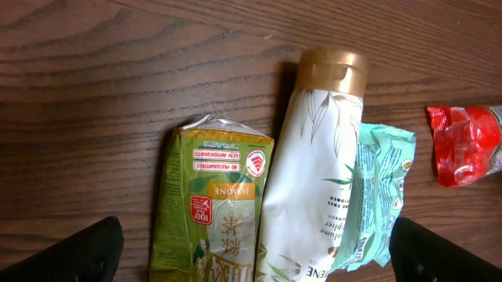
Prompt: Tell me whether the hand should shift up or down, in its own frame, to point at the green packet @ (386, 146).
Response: You'd move down.

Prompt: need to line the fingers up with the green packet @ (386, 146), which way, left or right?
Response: I'm going with right.

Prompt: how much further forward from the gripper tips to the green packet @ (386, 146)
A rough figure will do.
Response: Looks like 0.11 m.

